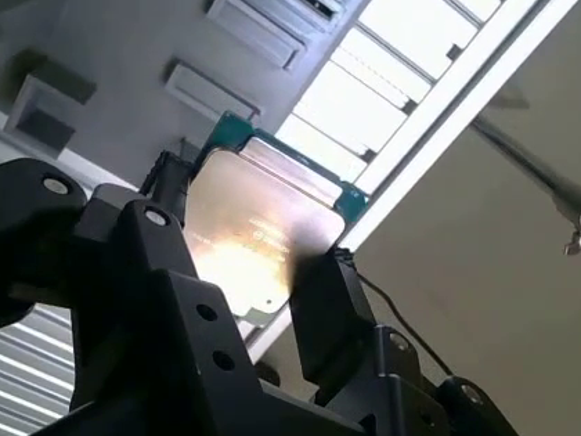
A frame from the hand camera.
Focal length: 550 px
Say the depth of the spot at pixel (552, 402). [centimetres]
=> 168.1 centimetres
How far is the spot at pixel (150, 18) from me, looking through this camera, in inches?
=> 12.1 inches
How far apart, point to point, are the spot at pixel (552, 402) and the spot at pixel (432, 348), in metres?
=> 0.460 metres
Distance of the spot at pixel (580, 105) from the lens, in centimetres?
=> 125.4 centimetres
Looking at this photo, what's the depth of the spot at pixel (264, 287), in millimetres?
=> 153 millimetres
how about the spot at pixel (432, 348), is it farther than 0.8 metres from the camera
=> yes
